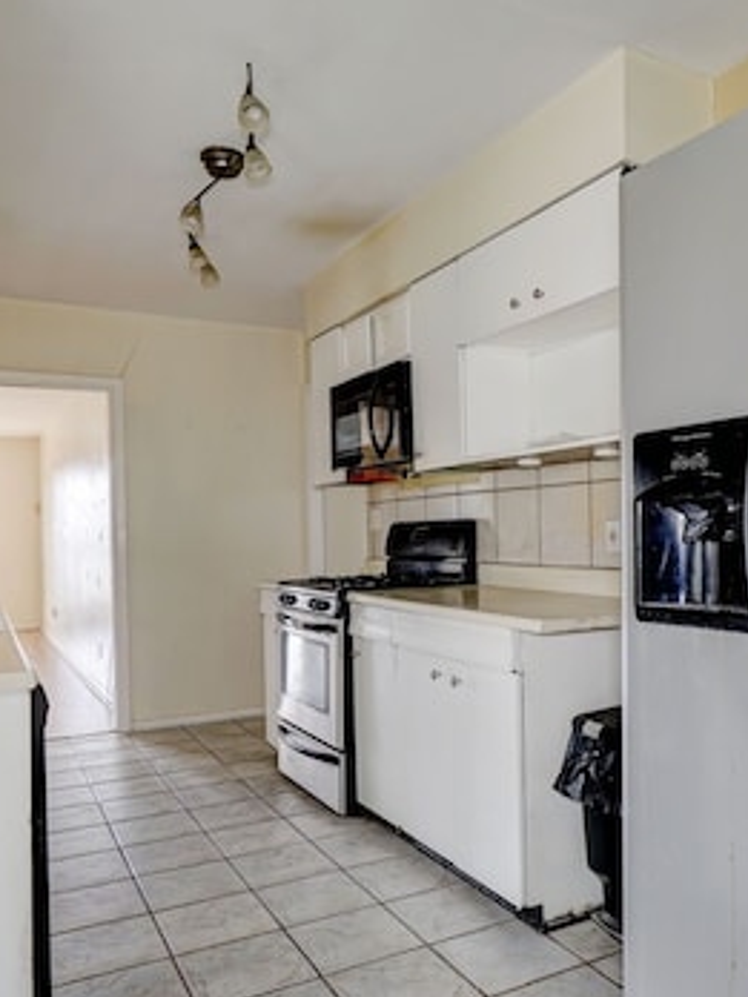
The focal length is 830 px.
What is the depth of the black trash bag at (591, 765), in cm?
215.2
